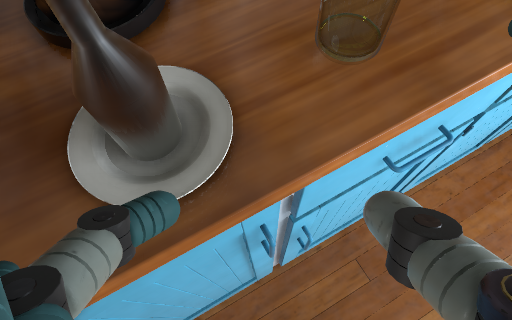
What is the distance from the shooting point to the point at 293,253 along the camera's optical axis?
96.0 centimetres

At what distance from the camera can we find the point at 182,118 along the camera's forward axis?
33.8cm

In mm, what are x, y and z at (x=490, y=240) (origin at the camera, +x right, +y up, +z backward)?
(872, -299, -1167)

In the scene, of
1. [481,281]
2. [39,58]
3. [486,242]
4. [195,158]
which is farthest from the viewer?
[486,242]

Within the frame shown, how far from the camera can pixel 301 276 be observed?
113.2 centimetres

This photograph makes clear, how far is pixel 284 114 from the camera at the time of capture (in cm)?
34.2

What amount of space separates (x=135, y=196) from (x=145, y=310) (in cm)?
38.7

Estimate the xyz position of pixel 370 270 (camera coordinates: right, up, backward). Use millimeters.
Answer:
(414, -399, -1134)

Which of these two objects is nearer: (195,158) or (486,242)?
(195,158)

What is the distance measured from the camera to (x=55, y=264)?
130 mm

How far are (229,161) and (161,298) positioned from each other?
1.241ft

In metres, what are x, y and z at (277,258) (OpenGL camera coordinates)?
(0.070, -0.322, -1.025)

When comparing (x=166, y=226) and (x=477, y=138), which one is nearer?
(x=166, y=226)

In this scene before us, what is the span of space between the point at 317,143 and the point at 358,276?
0.961 meters

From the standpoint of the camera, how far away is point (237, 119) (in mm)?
341

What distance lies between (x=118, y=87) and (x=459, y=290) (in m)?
0.233

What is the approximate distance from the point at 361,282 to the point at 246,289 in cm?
41.0

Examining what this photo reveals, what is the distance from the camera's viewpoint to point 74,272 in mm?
131

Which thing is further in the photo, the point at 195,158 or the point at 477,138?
the point at 477,138

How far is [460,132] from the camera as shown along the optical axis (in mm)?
707

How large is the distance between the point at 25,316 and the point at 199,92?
10.72 inches

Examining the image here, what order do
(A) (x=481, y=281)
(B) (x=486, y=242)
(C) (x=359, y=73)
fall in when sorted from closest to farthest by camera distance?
(A) (x=481, y=281), (C) (x=359, y=73), (B) (x=486, y=242)

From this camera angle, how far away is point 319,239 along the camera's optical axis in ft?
3.511
